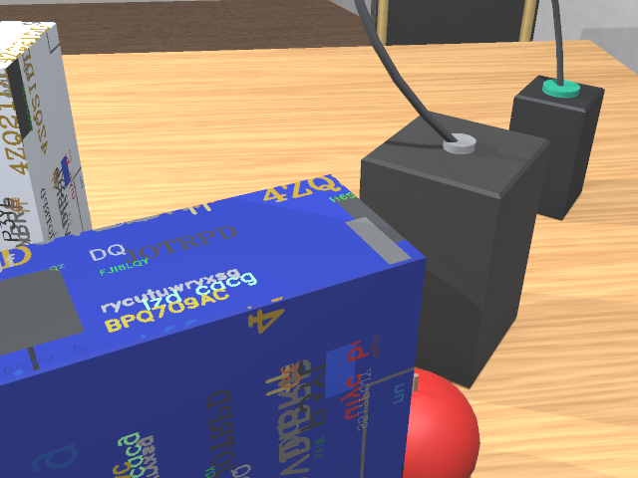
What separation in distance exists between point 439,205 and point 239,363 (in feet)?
0.757

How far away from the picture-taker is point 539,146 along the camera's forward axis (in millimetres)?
452

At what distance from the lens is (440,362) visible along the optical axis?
18.82 inches

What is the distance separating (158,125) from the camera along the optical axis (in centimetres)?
81.2

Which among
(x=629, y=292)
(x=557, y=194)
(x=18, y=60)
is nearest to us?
(x=18, y=60)

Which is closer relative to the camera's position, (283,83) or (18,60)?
(18,60)

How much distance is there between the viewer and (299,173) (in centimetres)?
72.2

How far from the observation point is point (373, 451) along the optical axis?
272 millimetres

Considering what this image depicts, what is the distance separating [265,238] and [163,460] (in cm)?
7.4

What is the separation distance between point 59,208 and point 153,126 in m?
0.309

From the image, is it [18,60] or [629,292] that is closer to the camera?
[18,60]

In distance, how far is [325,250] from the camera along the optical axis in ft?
0.774

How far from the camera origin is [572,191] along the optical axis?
0.653 meters

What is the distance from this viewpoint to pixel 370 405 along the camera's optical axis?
0.258 m

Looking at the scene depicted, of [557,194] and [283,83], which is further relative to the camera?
[283,83]

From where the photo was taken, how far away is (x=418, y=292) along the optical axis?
0.241 m

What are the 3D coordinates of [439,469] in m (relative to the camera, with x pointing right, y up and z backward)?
(0.058, -0.111, -0.363)

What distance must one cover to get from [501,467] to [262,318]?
0.263 meters

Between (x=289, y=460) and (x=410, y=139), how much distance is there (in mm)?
255

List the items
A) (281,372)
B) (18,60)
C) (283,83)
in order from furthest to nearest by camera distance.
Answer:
(283,83), (18,60), (281,372)

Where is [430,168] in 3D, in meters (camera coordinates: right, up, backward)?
(0.063, 0.040, -0.426)

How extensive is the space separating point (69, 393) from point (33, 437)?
1.5cm

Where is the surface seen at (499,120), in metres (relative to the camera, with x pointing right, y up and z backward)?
(0.201, 0.131, -0.835)
